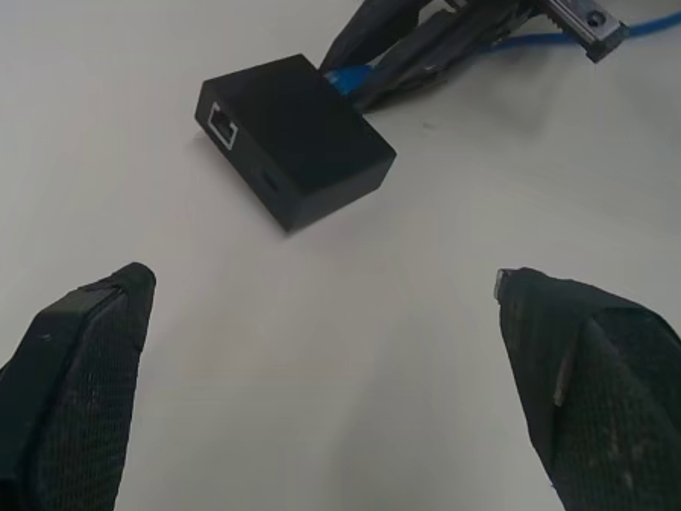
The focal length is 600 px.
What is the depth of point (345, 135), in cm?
20.1
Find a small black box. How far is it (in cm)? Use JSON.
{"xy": [288, 132], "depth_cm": 19.8}
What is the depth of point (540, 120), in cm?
25.1
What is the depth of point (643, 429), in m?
0.06
